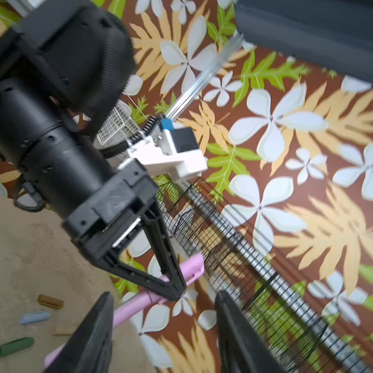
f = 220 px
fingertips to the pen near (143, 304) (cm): 9
